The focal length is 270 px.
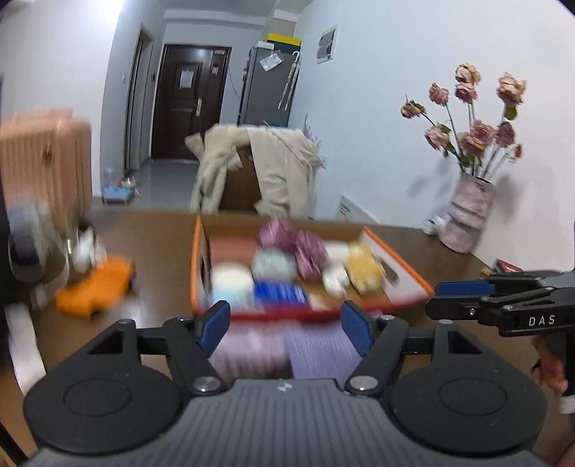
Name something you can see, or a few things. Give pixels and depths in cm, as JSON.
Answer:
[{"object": "lilac ribbed cloth", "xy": [320, 354], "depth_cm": 24.5}, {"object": "pink block", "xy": [230, 248], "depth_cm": 44.4}, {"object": "beige coat", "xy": [258, 172], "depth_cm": 113.8}, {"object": "blue tissue pack", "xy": [278, 292], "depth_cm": 36.2}, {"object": "white round sponge", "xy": [231, 280], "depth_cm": 36.7}, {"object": "orange-rimmed cardboard box", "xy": [196, 273], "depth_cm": 30.1}]

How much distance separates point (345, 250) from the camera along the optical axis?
0.476 metres

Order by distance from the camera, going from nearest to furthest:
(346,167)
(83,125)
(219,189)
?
1. (83,125)
2. (219,189)
3. (346,167)

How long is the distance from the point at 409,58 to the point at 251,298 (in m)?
1.325

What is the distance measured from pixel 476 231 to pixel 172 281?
0.847m

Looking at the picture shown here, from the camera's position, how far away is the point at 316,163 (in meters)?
1.174

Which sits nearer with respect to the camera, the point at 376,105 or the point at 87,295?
the point at 87,295

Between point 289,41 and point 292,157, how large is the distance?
2.384m

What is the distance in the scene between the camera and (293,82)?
2668mm

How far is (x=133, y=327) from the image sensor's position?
0.285 ft

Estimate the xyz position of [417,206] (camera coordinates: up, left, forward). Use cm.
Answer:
(14.2, -55.3, 103.8)

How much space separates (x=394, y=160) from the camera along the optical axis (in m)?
1.189

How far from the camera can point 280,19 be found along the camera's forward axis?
274.2 cm

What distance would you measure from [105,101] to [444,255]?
293.9 cm

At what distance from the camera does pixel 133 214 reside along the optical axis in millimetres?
567

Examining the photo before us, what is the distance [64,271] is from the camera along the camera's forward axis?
12.84 inches

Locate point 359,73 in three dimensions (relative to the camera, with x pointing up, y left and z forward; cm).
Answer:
(106.8, -46.6, 143.6)

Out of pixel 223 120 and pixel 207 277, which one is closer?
pixel 207 277
